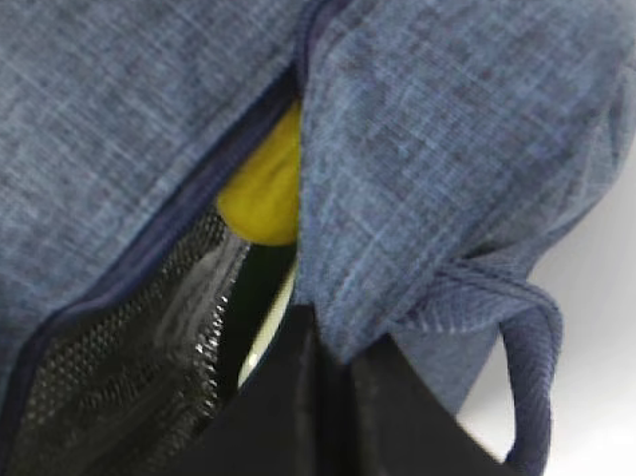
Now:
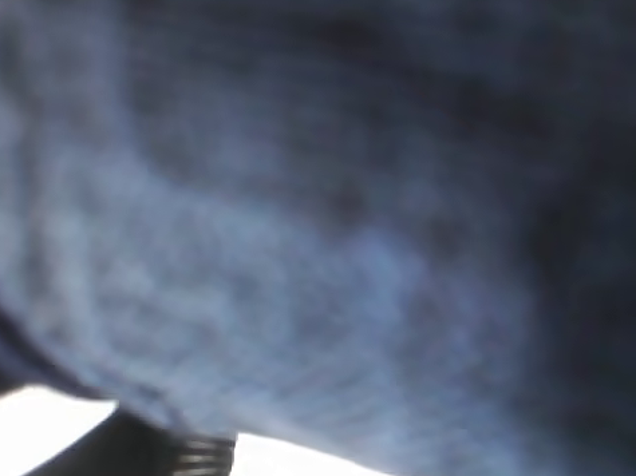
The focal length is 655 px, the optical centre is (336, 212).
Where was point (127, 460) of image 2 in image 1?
on the gripper
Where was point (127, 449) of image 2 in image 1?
on the gripper
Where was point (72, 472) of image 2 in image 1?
on the gripper
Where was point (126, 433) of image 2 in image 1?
on the gripper
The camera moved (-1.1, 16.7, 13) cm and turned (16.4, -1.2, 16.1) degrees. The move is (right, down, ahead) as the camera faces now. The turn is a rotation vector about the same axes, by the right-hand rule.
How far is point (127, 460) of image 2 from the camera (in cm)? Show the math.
Same point in image 1: it moves with the camera, so can't triangulate
Depth: about 7.2 cm
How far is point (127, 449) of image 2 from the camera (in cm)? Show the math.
Same point in image 1: it moves with the camera, so can't triangulate
Depth: about 7.5 cm
